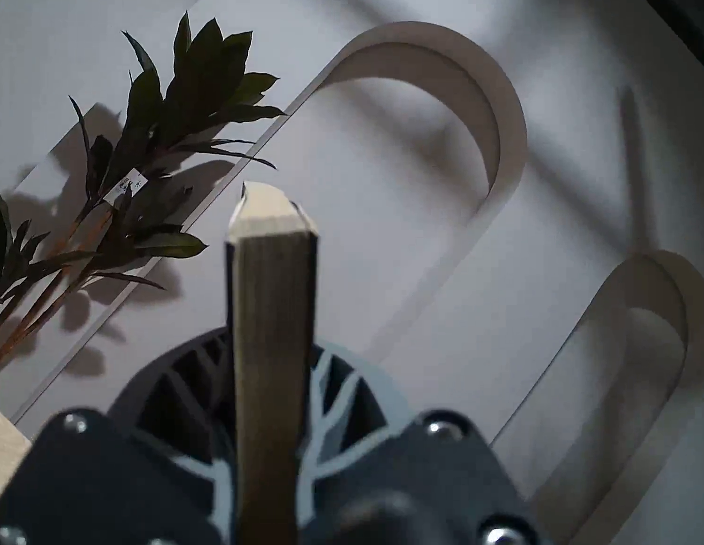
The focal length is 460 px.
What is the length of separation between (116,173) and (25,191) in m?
0.41

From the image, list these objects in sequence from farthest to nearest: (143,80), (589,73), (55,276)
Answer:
(589,73) → (55,276) → (143,80)

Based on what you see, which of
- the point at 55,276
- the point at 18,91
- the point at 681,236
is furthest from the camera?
the point at 681,236

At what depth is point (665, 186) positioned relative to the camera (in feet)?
6.04

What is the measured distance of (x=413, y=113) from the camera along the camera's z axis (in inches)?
69.96

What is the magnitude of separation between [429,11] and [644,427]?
1994 millimetres

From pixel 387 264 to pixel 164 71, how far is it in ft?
3.52

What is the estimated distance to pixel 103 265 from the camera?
1.28 metres

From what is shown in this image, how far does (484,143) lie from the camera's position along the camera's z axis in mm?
1850

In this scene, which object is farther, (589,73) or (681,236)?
(681,236)

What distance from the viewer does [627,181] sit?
1790 mm

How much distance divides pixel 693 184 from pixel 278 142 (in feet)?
5.69

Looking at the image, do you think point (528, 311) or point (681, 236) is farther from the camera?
point (681, 236)

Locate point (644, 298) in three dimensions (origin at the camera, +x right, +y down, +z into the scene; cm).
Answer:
(128.8, 13.0, 205.6)

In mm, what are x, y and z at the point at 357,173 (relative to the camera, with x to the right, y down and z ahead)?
(35, -370, 1735)

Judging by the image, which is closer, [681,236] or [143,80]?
[143,80]

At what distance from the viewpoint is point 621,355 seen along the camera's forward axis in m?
2.03

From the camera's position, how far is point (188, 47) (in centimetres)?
111.9

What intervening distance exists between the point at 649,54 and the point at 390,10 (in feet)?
3.82

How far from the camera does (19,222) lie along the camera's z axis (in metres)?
1.28

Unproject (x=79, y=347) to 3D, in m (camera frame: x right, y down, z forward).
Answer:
(-0.925, 0.282, 1.469)

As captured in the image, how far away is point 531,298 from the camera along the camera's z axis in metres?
1.70

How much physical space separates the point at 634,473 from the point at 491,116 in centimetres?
163.0
